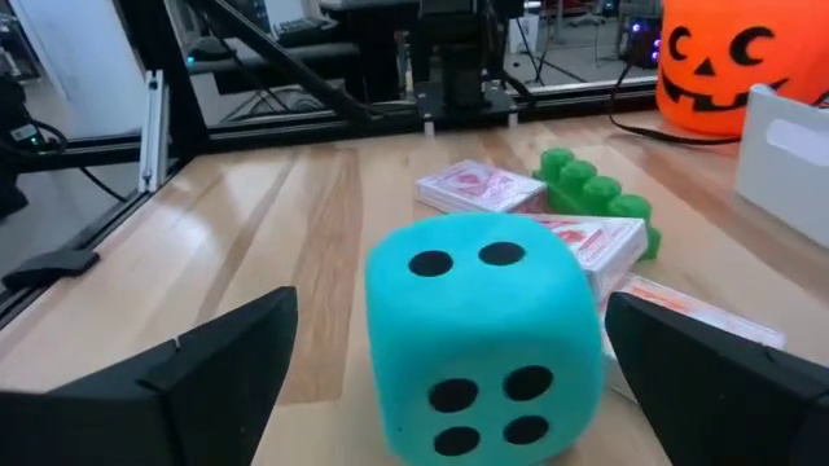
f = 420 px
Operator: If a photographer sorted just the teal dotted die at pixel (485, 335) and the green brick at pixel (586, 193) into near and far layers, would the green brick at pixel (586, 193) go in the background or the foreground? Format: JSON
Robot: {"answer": "the background"}
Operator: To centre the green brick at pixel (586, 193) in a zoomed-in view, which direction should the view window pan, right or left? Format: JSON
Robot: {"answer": "right"}
